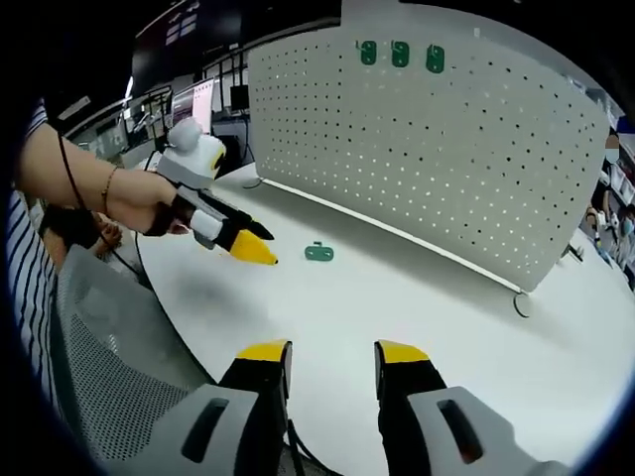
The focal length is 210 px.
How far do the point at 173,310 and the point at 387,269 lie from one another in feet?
1.12

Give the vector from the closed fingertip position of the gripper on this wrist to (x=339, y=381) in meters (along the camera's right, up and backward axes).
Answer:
(-0.001, -0.094, -0.065)

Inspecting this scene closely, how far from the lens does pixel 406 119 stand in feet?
0.85

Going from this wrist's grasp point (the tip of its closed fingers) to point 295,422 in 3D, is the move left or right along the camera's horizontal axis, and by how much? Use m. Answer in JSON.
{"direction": "left", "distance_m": 0.047}

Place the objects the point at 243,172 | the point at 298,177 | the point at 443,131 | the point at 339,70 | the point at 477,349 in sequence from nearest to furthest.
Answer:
the point at 477,349 → the point at 443,131 → the point at 339,70 → the point at 298,177 → the point at 243,172

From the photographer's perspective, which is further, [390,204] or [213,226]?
[390,204]

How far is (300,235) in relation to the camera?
37.7cm

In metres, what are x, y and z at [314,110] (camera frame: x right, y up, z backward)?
(-0.030, 0.251, -0.337)

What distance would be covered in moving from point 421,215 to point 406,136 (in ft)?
0.45

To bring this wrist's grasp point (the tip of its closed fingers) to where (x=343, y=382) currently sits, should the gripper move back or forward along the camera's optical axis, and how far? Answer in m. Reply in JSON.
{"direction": "forward", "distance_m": 0.064}

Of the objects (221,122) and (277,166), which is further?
(221,122)

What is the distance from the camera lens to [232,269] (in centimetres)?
31.0

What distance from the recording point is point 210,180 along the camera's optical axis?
0.23 metres

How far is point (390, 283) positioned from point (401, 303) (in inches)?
1.53

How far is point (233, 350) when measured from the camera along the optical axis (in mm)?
211

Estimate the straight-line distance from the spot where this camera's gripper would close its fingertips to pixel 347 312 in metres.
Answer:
0.14

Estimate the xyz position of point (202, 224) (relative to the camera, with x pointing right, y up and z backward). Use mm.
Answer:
(-131, 20, -188)

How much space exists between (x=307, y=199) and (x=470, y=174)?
346 millimetres

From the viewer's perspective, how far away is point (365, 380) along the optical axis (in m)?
0.19

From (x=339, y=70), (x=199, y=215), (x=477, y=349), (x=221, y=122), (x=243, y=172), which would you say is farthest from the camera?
(x=221, y=122)

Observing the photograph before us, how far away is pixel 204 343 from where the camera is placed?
211mm

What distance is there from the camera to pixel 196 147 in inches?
7.04

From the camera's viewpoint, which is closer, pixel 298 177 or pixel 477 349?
pixel 477 349

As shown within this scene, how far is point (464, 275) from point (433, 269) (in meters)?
0.06

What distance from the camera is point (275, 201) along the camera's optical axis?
0.47 metres

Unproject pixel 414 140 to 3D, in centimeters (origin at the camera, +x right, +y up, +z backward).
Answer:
(12.7, 15.6, -27.1)

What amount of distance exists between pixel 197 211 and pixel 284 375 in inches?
7.30
